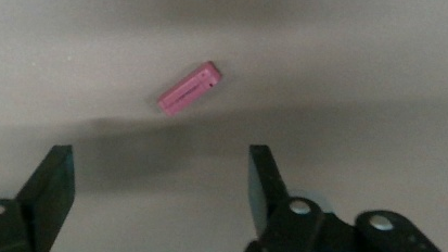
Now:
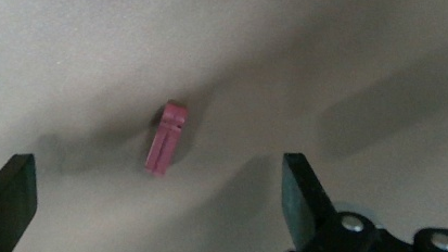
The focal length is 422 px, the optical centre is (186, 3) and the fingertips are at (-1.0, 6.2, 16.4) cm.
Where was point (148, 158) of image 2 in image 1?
[168, 96]
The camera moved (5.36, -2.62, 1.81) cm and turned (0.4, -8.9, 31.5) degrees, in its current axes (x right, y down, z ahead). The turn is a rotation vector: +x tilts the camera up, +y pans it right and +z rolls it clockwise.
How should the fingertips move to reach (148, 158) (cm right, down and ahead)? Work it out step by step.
In image 1: (168, 96)
Lens distortion: small
Without the rotation = (168, 96) rotated by (-0.4, 8.9, -31.5) degrees = (284, 78)
Parallax in x = 284 − 148 = 136 px
Pixels from centre = 284 − 186 = 98 px
Depth = (focal length × move right − pixels from centre × move ahead) / parallax = (422 × 5.36 − 98 × 1.81) / 136 = (2261.92 − 177.38) / 136 = 2084.54 / 136 = 15.3 cm
Right of the camera = (x − centre x) × depth / focal length = (148 − 186) × 15.3 / 422 = -1.4 cm
Down from the camera = (y − centre y) × depth / focal length = (158 − 3) × 15.3 / 422 = 5.6 cm
From the fingertips = (right, down, depth) − fingertips = (-1.4, 5.6, 15.3) − (-1.0, 6.2, 16.4) = (-0.4, -0.6, -1.1) cm
Would closing now pinch that exact spot? yes
